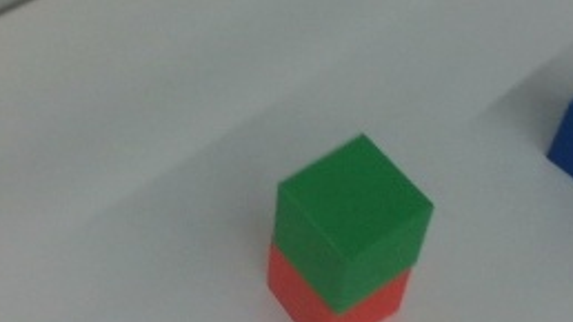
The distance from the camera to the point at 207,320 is 51 centimeters.
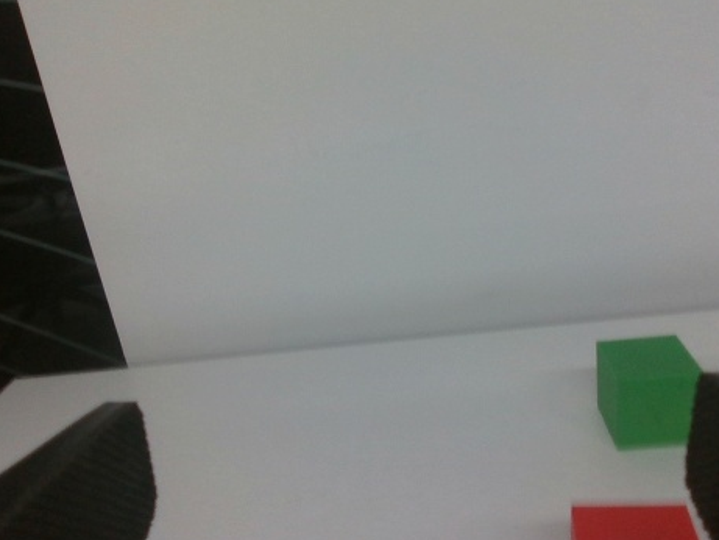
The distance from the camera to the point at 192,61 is 56 centimeters.
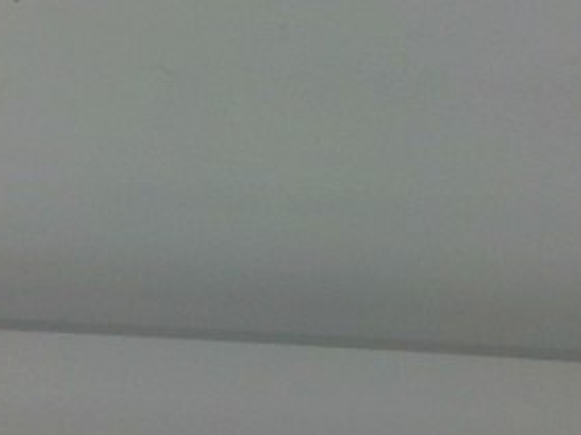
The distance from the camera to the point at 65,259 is 69 centimeters.
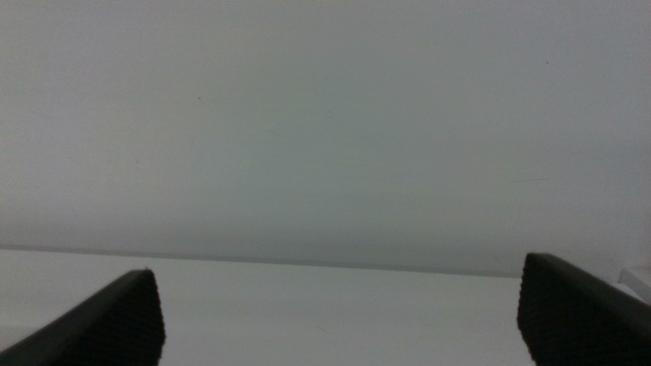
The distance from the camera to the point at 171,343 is 46 centimeters.
